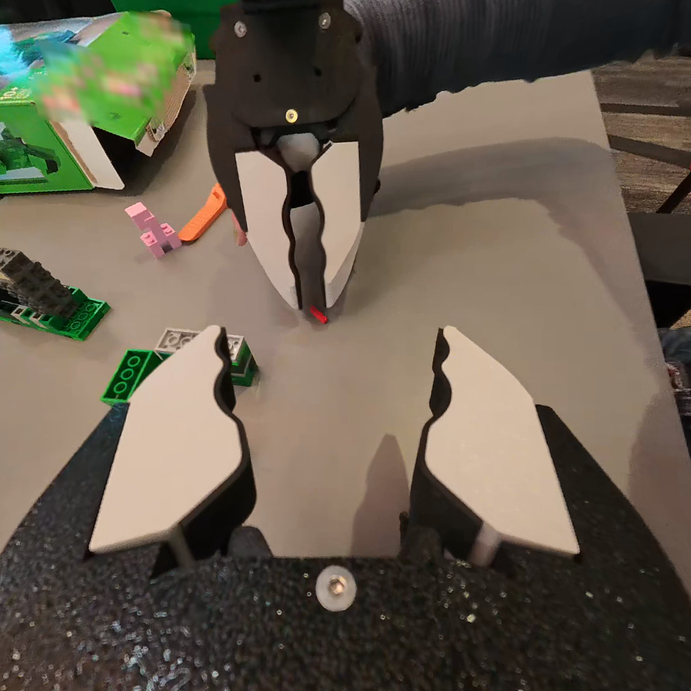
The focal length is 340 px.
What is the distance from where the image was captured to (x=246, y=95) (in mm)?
173

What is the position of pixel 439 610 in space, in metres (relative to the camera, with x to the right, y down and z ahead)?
(0.013, 0.037, 0.047)

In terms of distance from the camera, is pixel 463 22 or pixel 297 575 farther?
pixel 463 22

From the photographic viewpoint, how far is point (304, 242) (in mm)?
280

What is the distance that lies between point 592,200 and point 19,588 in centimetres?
38.3

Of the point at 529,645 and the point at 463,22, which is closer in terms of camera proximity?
the point at 529,645

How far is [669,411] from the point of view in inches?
7.65

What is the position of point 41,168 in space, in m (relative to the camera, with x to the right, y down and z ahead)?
(-0.281, -0.164, 0.305)

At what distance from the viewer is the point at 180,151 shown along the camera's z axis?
362 millimetres

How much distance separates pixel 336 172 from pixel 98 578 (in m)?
0.193

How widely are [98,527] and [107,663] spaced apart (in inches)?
0.93

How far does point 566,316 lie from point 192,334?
9.29 inches

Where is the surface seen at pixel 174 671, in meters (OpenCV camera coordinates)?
(-0.021, 0.040, 0.040)

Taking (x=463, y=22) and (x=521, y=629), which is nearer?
(x=521, y=629)

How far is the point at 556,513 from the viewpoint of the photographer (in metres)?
0.065

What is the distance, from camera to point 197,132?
38.2 cm

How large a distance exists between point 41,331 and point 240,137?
20.0 cm

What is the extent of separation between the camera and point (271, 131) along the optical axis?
18.3cm

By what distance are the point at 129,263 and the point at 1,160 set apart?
170 millimetres

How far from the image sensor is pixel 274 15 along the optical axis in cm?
16.3

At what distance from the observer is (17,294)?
20.7 centimetres
